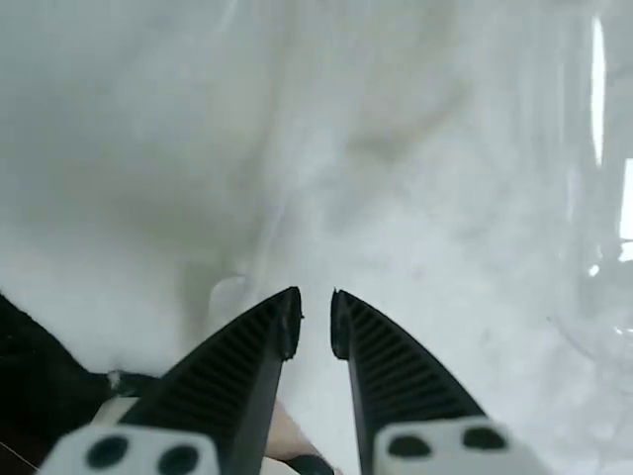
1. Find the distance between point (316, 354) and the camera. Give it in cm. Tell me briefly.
Measured from the camera, point (316, 354) is 17.1 centimeters away.
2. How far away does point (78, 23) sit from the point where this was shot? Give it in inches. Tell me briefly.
Looking through the camera, point (78, 23) is about 4.9 inches away.
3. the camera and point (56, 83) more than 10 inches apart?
no
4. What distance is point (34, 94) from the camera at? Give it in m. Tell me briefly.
The z-distance from the camera to point (34, 94) is 0.130 meters.
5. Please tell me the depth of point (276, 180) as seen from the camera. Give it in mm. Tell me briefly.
The distance from the camera to point (276, 180) is 140 millimeters.
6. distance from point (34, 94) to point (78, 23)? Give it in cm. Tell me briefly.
A straight line from point (34, 94) to point (78, 23) would be 2.5 centimeters long.
